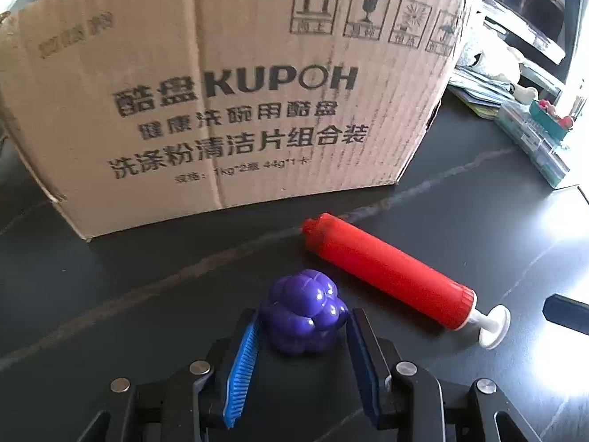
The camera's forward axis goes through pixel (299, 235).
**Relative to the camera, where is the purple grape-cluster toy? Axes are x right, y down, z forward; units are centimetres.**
(0.0, 2.6, 10.4)

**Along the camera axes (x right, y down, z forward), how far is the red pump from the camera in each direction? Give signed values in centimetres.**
(1.8, -0.3, 14.1)

